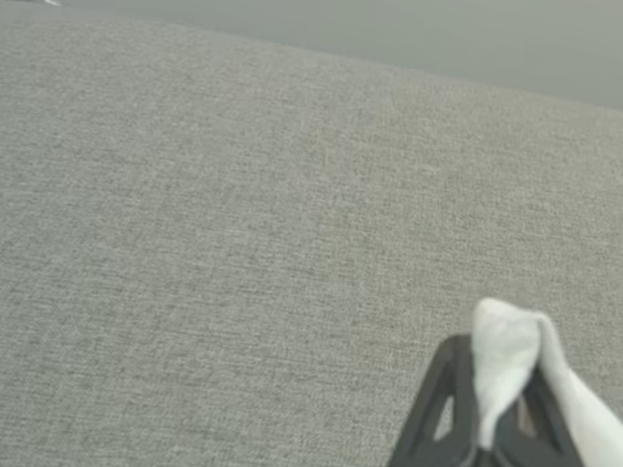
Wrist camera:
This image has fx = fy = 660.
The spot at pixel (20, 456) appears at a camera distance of 18.3 cm.
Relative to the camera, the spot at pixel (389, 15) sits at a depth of 60.9 cm.
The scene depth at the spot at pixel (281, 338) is 21.4 cm.
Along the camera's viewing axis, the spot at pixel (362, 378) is 20.2 cm out.
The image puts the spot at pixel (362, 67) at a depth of 38.8 cm.
